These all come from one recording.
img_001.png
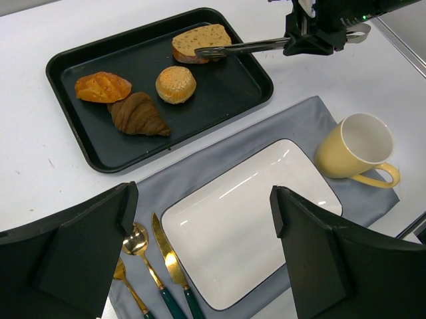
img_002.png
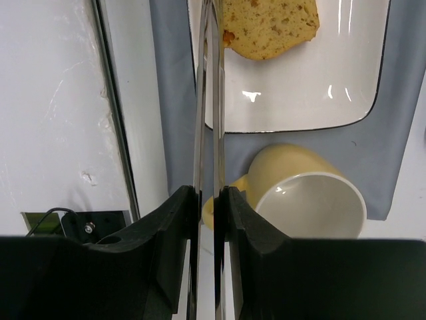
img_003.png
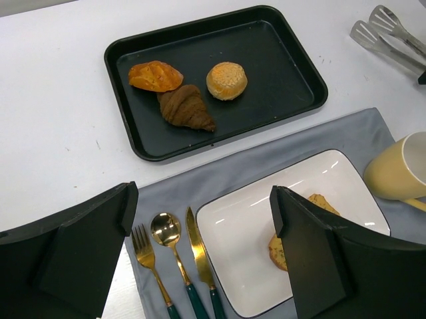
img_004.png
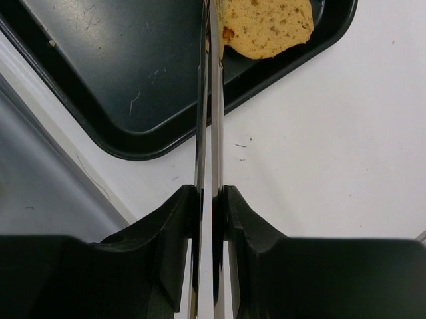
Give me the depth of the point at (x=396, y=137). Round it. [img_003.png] ~45 centimetres
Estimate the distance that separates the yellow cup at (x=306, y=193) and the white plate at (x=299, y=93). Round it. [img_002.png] ~9 centimetres
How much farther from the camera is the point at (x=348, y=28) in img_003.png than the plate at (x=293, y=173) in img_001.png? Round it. 11 centimetres
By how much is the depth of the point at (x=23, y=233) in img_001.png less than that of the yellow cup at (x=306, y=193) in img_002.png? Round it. 16 centimetres
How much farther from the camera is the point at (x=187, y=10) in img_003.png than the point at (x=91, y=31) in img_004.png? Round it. 33 centimetres
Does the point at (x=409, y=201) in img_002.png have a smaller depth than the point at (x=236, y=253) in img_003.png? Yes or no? yes
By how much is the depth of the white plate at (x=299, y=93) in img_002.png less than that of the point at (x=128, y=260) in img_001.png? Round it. 13 centimetres
